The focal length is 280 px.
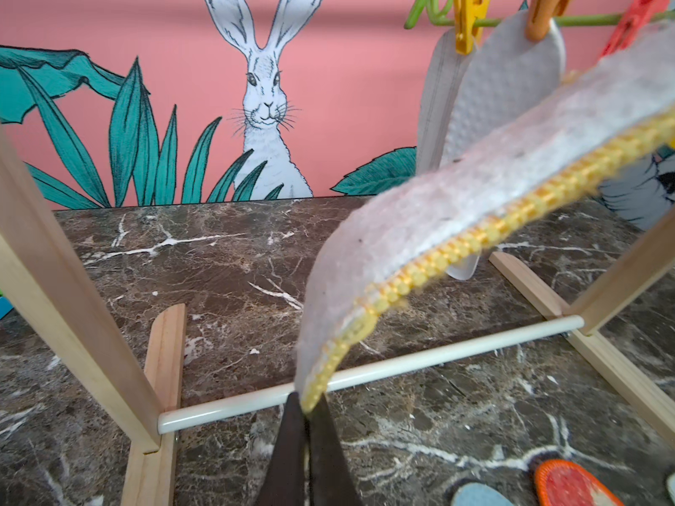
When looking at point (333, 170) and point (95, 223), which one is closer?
point (95, 223)

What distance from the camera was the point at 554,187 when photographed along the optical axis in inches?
2.43

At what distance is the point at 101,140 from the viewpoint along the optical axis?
36.5 cm

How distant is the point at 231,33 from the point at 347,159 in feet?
0.794

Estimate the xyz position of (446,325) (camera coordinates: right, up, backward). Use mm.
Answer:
(118, -74, -331)

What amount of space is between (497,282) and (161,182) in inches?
20.01

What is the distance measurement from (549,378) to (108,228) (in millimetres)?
544

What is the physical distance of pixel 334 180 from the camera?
51.6cm

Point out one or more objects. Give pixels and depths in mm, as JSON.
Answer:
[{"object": "mustard yellow insole", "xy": [477, 206], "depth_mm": 66}]

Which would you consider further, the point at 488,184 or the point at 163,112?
the point at 163,112

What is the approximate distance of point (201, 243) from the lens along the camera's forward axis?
366 millimetres

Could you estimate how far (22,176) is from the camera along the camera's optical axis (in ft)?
0.280

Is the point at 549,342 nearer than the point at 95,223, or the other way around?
the point at 549,342

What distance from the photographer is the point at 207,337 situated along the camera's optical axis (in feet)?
0.903

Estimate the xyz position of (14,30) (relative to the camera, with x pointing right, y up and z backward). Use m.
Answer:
(-0.366, 0.237, -0.275)

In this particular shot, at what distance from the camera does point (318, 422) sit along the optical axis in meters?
0.079

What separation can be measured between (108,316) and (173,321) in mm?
143

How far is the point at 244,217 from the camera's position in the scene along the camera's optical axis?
1.373ft
